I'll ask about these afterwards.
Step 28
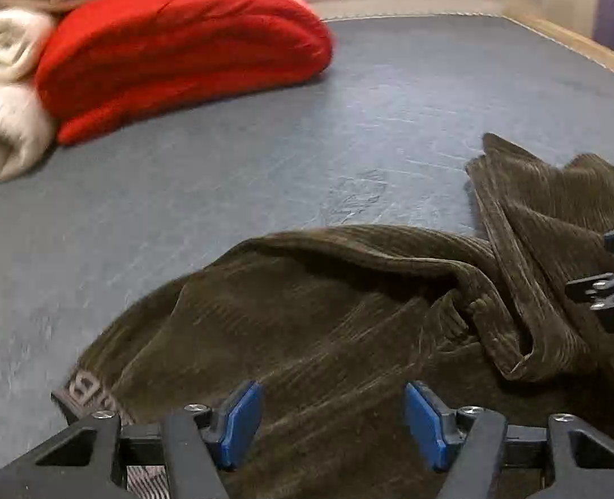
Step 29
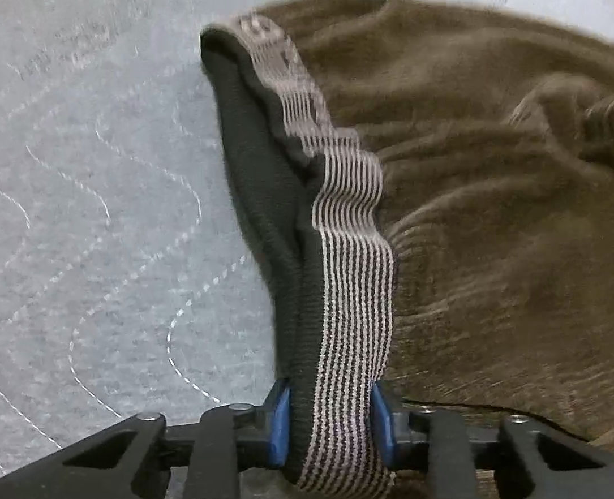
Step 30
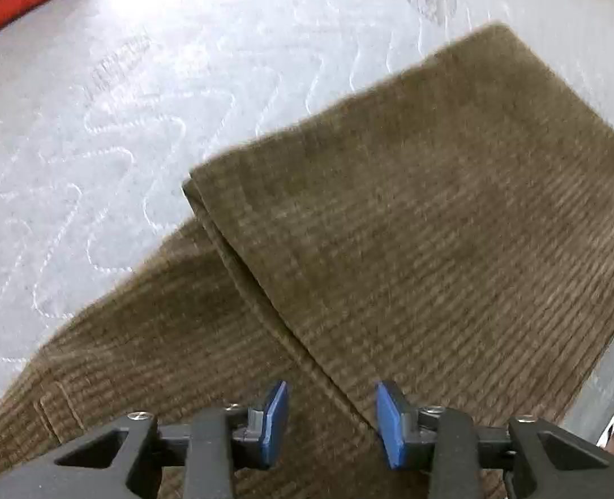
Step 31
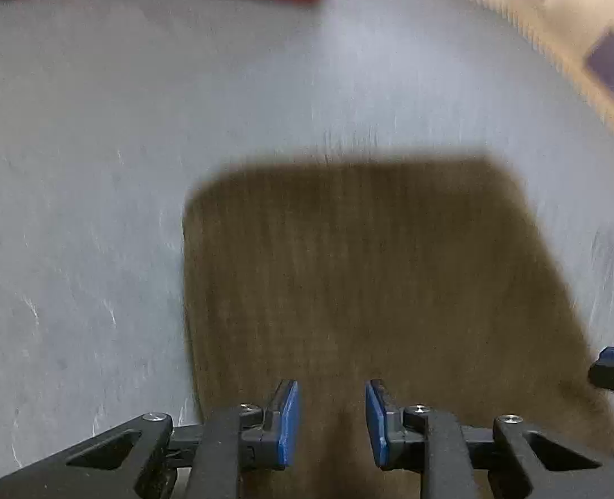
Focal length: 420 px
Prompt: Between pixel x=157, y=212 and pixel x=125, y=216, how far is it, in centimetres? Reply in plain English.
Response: Roughly 2 centimeters.

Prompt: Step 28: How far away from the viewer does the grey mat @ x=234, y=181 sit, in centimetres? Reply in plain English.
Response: Depth: 57 centimeters.

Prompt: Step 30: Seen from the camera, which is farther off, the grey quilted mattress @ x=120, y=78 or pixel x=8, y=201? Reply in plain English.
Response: The grey quilted mattress @ x=120, y=78 is deeper.

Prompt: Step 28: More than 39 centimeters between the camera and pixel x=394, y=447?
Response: no

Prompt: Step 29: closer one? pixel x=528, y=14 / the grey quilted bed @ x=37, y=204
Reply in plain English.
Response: It's the grey quilted bed @ x=37, y=204.

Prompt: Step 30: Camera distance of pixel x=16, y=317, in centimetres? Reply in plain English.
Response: The depth is 22 centimeters.

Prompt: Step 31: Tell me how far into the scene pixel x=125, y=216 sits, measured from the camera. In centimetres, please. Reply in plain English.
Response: About 26 centimeters from the camera.

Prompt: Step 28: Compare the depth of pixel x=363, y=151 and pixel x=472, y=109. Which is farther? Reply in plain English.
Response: Pixel x=472, y=109 is farther.

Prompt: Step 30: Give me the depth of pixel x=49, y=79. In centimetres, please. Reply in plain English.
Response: Around 37 centimeters.

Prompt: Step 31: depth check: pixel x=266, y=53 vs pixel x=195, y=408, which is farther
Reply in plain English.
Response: Pixel x=266, y=53 sits farther back.

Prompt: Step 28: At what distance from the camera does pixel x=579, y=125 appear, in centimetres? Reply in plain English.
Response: The camera is 65 centimeters from pixel x=579, y=125.

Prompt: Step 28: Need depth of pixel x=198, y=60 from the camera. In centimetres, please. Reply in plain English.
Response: Pixel x=198, y=60 sits about 72 centimeters away.

